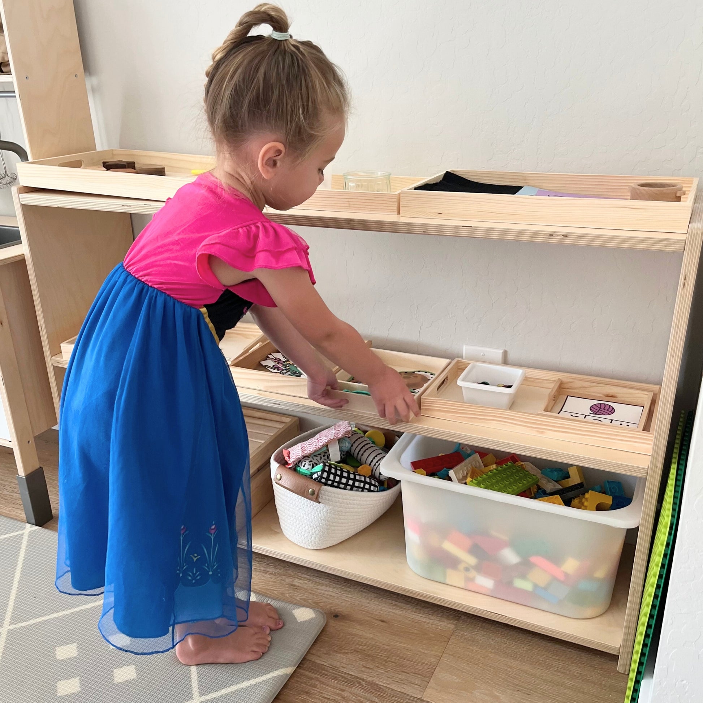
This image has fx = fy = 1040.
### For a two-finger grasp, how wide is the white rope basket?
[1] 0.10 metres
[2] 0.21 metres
2

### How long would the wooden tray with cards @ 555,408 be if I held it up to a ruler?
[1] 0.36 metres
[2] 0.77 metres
1

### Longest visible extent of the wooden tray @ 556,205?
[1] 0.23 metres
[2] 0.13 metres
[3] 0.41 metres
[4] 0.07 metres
3

